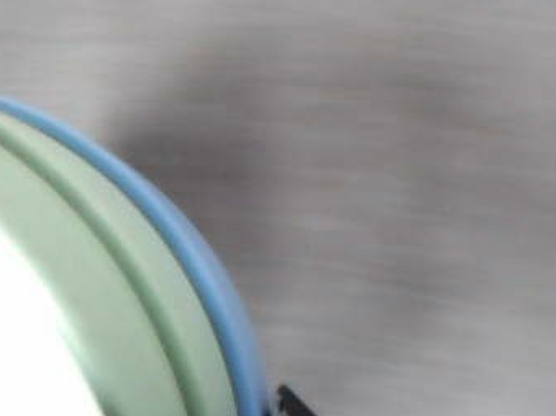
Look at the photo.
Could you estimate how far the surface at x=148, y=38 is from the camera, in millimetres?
260
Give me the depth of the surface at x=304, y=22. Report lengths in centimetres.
24
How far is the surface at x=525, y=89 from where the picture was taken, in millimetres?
218
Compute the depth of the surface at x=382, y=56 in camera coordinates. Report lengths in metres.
0.23
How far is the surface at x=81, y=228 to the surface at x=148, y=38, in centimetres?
17
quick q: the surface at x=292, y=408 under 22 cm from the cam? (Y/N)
Y
